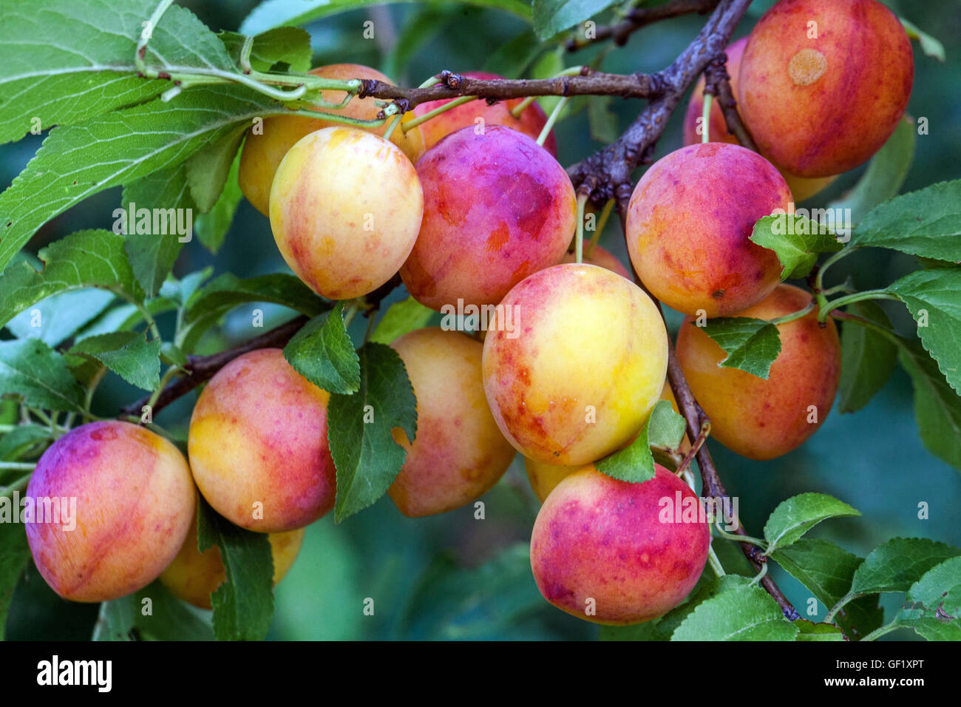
(1) How far away does the yellow and red plum at <574, 364> sit from the point where this was shot? (Unit: centimeters) Number only.
Solution: 23.1
(2) Not the length, the width: how wide is the green leaf at <371, 429>? (Unit: centimeters) Number only.
Solution: 1.9
(3) The pink blushed plum at <487, 217> width? (Unit: centimeters) Number only.
Solution: 4.1
(4) Does a 7 centimetres opening suffice to grasp the yellow and red plum at <574, 364> across its width? Write 1 for yes and 0 for no.
Solution: 1
